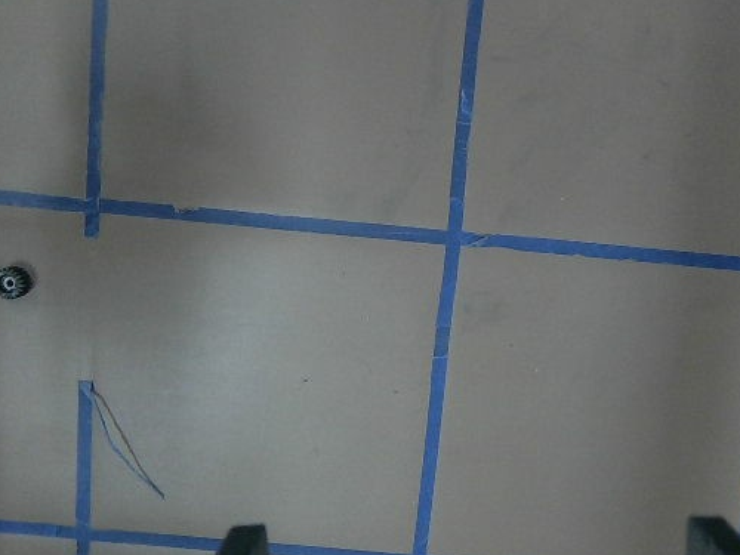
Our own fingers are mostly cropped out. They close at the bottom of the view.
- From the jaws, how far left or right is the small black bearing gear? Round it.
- 12 inches to the left
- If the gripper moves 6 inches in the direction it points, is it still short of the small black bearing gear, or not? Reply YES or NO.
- YES
